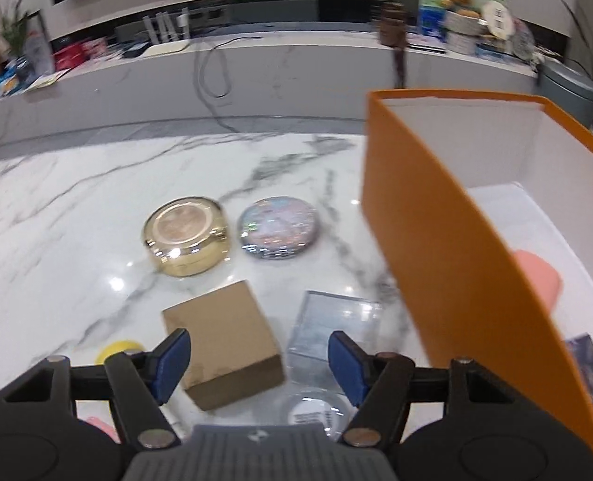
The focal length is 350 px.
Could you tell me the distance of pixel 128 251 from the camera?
0.304 m

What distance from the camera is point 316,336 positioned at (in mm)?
191

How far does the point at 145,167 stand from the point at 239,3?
4.117ft

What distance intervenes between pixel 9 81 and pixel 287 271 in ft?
6.786

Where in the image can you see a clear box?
(328,328)

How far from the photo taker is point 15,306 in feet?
0.843

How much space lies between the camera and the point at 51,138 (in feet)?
4.826

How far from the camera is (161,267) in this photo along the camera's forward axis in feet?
0.913

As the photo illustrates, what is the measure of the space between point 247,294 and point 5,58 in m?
2.353

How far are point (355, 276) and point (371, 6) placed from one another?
1408 mm

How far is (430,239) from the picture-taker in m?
0.199

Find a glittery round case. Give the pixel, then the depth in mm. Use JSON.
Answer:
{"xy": [278, 228], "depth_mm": 297}

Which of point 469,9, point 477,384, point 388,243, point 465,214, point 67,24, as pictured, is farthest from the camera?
point 67,24

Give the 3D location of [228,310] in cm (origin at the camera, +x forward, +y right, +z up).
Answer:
(20.3, -4.0, -4.2)

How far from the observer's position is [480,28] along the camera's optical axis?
1014 millimetres

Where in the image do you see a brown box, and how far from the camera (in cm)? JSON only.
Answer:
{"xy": [223, 343], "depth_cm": 18.7}

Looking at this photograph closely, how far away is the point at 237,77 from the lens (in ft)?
4.026

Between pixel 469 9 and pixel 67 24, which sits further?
pixel 67 24

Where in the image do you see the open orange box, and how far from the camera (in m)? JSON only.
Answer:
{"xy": [430, 238], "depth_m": 0.199}

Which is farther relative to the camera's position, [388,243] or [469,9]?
[469,9]

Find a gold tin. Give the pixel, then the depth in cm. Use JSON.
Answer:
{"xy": [184, 241], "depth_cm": 27.0}

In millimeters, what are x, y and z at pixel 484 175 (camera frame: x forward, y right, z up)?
(336, 205, 71)
